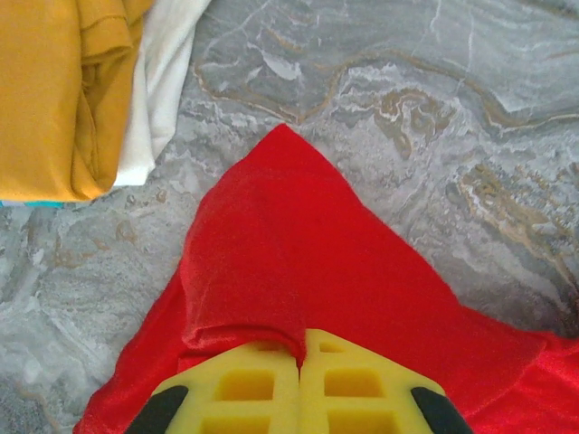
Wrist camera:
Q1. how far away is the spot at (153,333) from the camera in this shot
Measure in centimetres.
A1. 22.0 centimetres

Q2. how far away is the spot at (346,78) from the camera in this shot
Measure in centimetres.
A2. 24.5 centimetres

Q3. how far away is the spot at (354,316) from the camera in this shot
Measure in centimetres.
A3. 22.1 centimetres

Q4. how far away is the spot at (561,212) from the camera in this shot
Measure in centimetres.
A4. 23.8 centimetres

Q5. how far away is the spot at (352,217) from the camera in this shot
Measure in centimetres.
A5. 22.9 centimetres

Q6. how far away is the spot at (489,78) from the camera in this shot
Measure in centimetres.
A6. 24.5 centimetres

